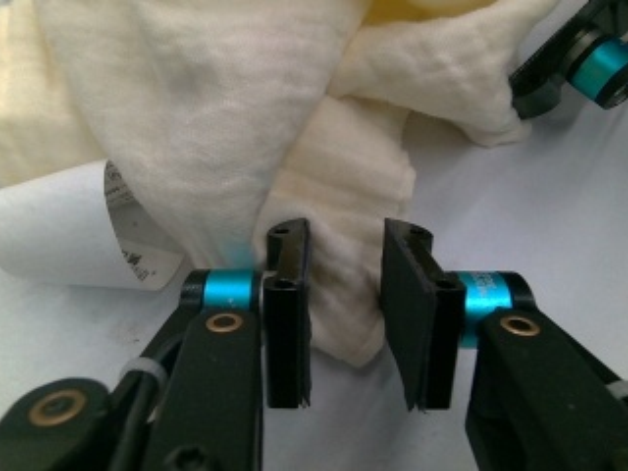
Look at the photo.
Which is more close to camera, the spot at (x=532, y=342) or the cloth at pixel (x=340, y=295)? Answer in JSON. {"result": "spot at (x=532, y=342)"}
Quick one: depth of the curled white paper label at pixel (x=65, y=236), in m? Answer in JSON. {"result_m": 0.092}
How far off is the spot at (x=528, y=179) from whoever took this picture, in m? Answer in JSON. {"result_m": 0.134}
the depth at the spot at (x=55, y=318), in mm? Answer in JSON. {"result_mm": 106}
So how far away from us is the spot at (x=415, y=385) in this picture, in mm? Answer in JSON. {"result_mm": 76}
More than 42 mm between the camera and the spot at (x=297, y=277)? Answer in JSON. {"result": true}
